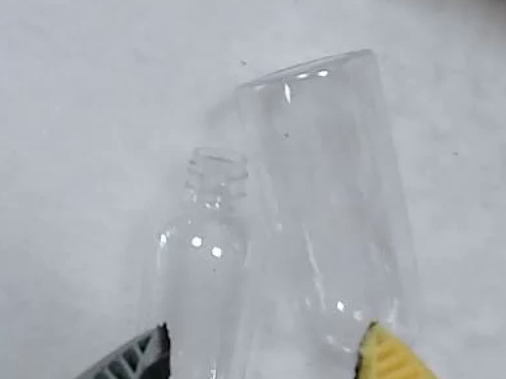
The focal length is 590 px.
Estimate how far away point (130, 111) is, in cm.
22.0
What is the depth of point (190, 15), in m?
0.206
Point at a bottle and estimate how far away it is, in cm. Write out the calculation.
Pixel: (200, 267)
Opposite edges: (157, 308), (245, 308)
Span in pixels = 245 - 157 = 88 px
Physical span ≈ 3.6 cm
Depth = focal length × physical span / span in pixels = 590 × 3.6 / 88 = 24.1 cm
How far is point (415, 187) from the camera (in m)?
0.202
